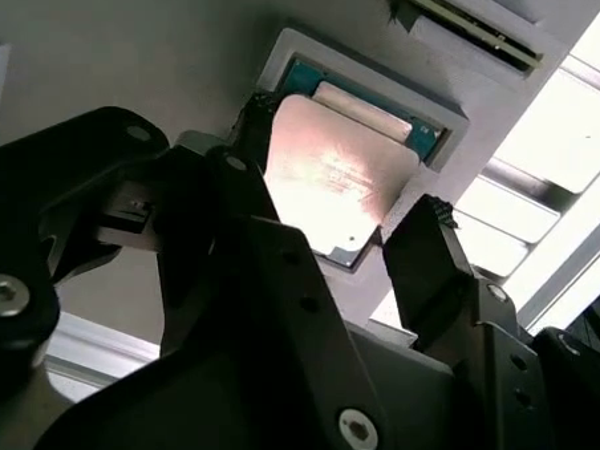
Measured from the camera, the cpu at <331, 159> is 5.7 inches away.
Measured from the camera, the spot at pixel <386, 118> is 5.6 inches away.
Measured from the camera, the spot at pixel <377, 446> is 2.5 inches away.
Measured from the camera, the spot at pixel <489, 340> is 3.7 inches away.
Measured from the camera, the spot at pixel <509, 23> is 4.7 inches away.
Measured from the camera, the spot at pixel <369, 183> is 5.9 inches away.
